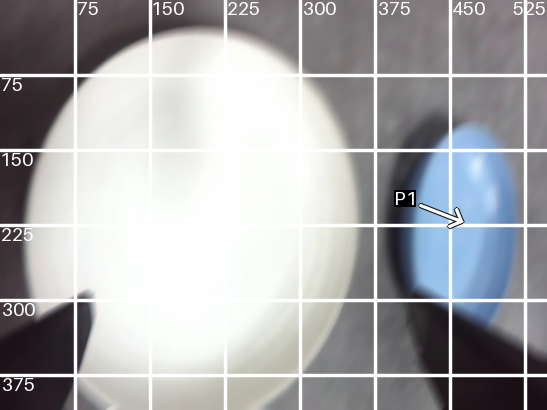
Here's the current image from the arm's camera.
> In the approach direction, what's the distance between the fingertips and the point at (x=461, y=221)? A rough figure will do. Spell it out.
twenty-eight centimetres
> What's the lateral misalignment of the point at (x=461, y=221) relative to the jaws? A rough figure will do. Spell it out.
twenty centimetres to the right
